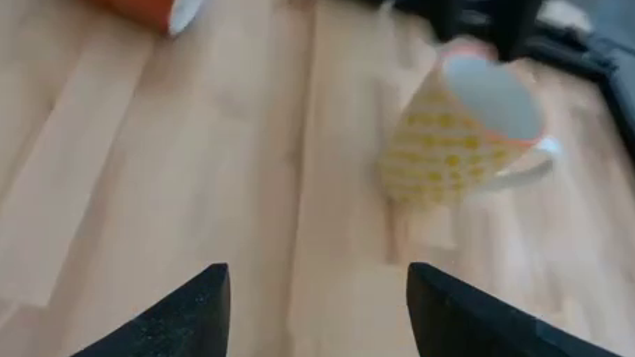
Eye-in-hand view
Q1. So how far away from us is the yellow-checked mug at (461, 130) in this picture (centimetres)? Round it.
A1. 29 centimetres

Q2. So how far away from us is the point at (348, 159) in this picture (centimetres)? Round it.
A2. 38 centimetres

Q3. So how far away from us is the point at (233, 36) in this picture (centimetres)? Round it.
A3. 41 centimetres

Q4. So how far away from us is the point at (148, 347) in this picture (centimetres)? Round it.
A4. 6 centimetres

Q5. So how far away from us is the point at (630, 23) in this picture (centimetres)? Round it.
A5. 332 centimetres

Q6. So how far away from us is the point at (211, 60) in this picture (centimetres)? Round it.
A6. 39 centimetres

